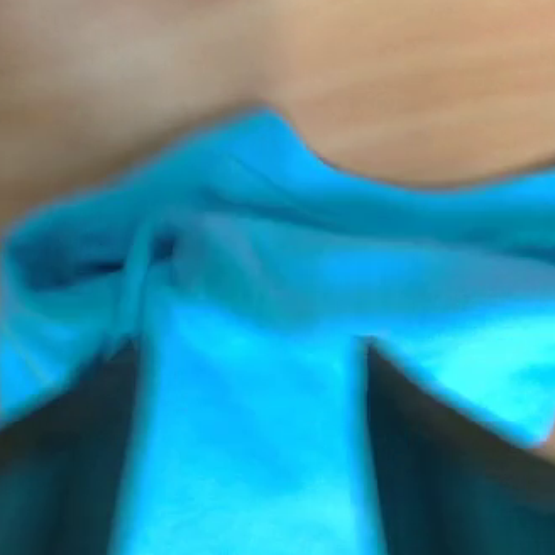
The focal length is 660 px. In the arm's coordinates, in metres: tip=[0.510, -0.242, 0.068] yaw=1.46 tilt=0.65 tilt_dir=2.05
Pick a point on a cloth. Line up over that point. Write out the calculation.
Cloth: pixel (236, 251)
Spot straight below the gripper: (219, 325)
Error right in the picture ≈ 0.006 m
Error up in the picture ≈ 0.018 m
Picture right, in the arm's axes = (cos(yaw), sin(yaw)) = (cos(1.46), sin(1.46)) = (0.111, 0.994)
Picture up, in the arm's axes = (-sin(yaw), cos(yaw)) = (-0.994, 0.111)
Move = error right · picture right + error up · picture up = 0.006 · (0.111, 0.994) + 0.018 · (-0.994, 0.111) = (-0.017, 0.008) m
Goal = tip + move = (0.510, -0.242) + (-0.017, 0.008) = (0.493, -0.234) m
Distance to move = √((-0.017)² + 0.008²) = 0.019 m
Lined up to begin with (within 0.02 m)? 0.019 < 0.02, so yes
